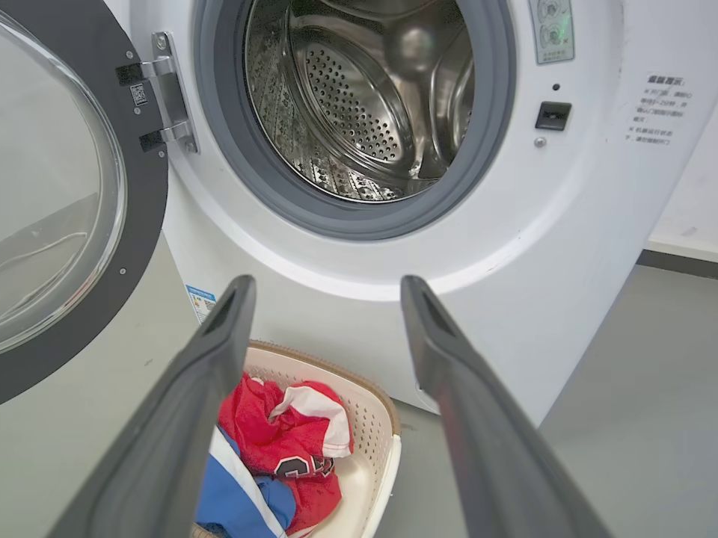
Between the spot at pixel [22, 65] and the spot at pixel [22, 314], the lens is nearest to the spot at pixel [22, 65].
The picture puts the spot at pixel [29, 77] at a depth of 12.2 in.
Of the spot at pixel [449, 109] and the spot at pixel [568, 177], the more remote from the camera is the spot at pixel [449, 109].
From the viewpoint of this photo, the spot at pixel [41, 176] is 13.8 in away.
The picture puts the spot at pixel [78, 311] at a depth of 15.7 in.
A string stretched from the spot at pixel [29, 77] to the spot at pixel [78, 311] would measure 9.9 in.
